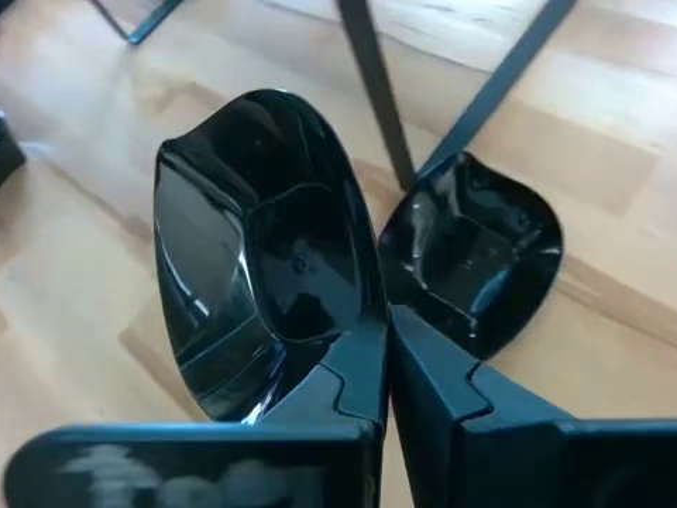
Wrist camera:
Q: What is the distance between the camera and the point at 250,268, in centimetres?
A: 14.1
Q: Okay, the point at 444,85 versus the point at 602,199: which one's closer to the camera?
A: point at 602,199
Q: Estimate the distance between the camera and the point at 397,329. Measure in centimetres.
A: 9.0
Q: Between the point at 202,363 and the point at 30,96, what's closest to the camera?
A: point at 202,363
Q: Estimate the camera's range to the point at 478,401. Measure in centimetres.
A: 6.3
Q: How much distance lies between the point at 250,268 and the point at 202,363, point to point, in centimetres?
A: 3.3
